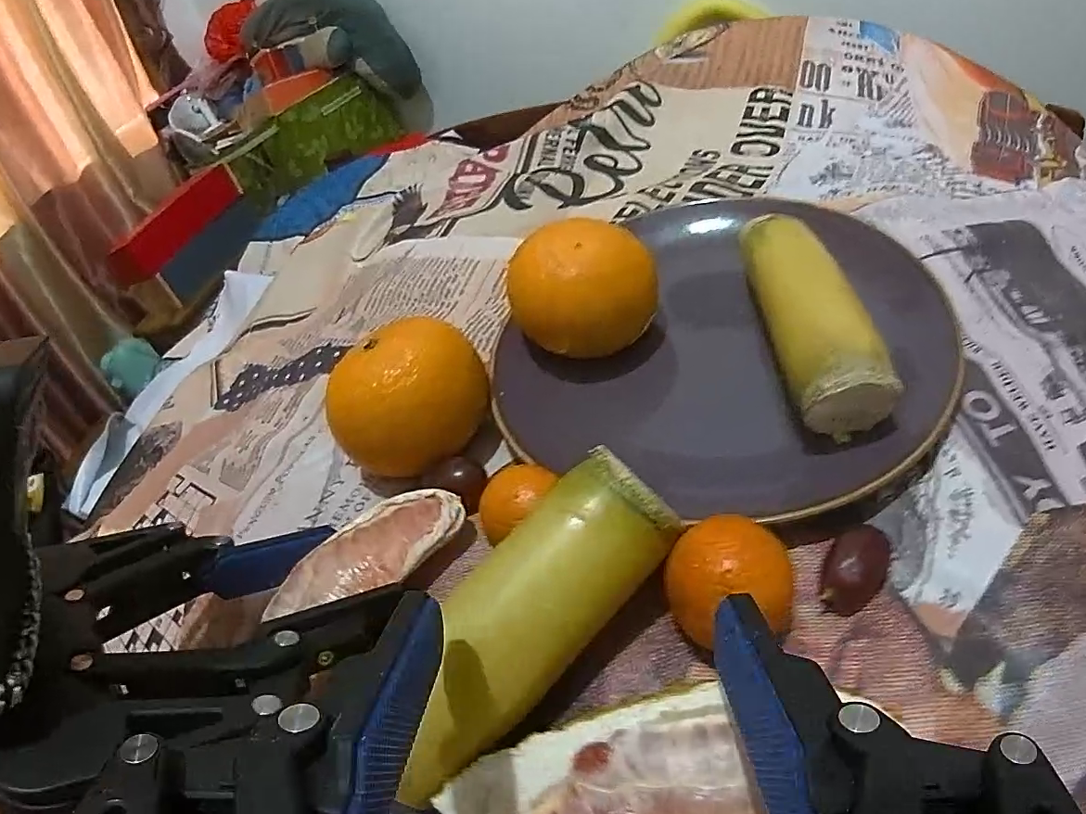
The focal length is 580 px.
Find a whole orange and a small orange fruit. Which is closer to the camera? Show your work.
Whole orange: pixel (407, 399), depth ≈ 19.6 cm
Small orange fruit: pixel (727, 553), depth ≈ 13.9 cm
Comparison: 13.9 < 19.6
Closer to the camera: small orange fruit
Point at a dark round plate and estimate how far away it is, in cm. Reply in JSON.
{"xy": [691, 407], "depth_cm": 21.5}
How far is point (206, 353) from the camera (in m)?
0.687
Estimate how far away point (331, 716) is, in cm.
7.6
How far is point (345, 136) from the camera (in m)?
1.329
